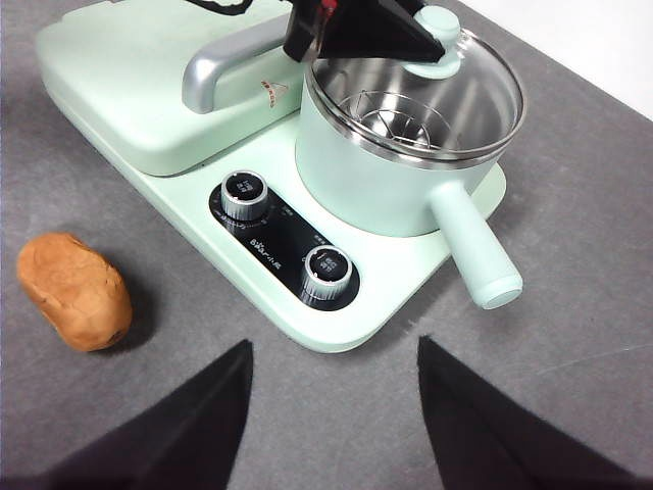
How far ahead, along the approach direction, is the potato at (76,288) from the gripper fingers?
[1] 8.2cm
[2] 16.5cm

2

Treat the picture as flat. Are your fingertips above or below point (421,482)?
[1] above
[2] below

1

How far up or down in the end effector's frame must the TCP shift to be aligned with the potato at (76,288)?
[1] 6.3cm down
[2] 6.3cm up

1

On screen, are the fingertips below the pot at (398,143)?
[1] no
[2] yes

2

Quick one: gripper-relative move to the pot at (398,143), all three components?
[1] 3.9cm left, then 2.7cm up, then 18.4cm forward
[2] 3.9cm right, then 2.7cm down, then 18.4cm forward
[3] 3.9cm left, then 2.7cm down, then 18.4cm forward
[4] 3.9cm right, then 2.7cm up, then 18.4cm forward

4

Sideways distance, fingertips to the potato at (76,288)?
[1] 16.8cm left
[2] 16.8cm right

1

